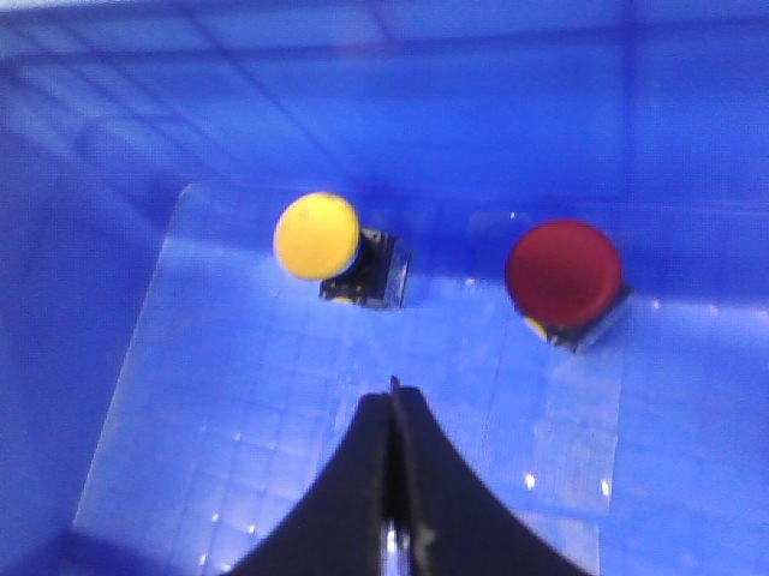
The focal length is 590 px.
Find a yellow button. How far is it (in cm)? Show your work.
Pixel: (316, 239)
Edge pixels: (317, 192), (317, 279)
Apparent size = 279 - 192 = 87 px
Physical size ~ 3.7 cm
Depth = focal length * physical size / apparent size = 590 * 3.7 / 87 = 25.1 cm
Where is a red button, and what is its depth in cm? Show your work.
Pixel: (565, 267)
Edge pixels: (513, 299), (615, 248)
Apparent size = sqrt((615 - 513)**2 + (299 - 248)**2) = 114 px
Physical size ~ 3.8 cm
Depth = focal length * physical size / apparent size = 590 * 3.8 / 114 = 19.7 cm
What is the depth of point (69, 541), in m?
0.34
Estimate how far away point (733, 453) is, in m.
0.24
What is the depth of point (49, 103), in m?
0.29
